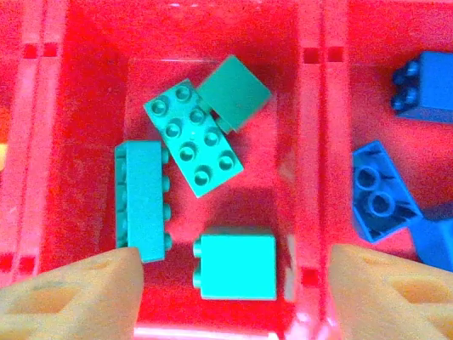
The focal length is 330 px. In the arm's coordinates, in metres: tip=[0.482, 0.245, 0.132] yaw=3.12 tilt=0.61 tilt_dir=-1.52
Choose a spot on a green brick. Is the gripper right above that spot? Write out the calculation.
Green brick: at (238, 263)
Where the gripper would land: (242, 228)
Offset right in the picture ≈ -0.002 m
Offset up in the picture ≈ -0.017 m
Picture right, in the arm's axes = (cos(yaw), sin(yaw)) = (cos(3.12), sin(3.12)) = (-1.000, 0.022)
Picture up, in the arm's axes = (-sin(yaw), cos(yaw)) = (-0.022, -1.000)
Move = offset right × picture right + offset up × picture up = -0.002 × (-1.000, 0.022) + (-0.017) × (-0.022, -1.000) = (0.002, 0.017) m
New position = tip + move = (0.482, 0.245) + (0.002, 0.017) = (0.484, 0.262) m
Distance to move = √(0.002² + 0.017²) = 0.017 m
Lined up (within 0.02 m)? 0.017 < 0.02, so yes
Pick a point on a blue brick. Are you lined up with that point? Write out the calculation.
Blue brick: at (445, 88)
Where the gripper would land: (242, 228)
Offset right in the picture ≈ 0.112 m
Offset up in the picture ≈ 0.072 m
Picture right, in the arm's axes = (cos(yaw), sin(yaw)) = (cos(3.12), sin(3.12)) = (-1.000, 0.022)
Picture up, in the arm's axes = (-sin(yaw), cos(yaw)) = (-0.022, -1.000)
Move = offset right × picture right + offset up × picture up = 0.112 × (-1.000, 0.022) + 0.072 × (-0.022, -1.000) = (-0.114, -0.070) m
New position = tip + move = (0.482, 0.245) + (-0.114, -0.070) = (0.368, 0.175) m
Distance to move = √((-0.114)² + (-0.070)²) = 0.134 m
Lined up (within 0.02 m)? 0.134 ≥ 0.02, so no
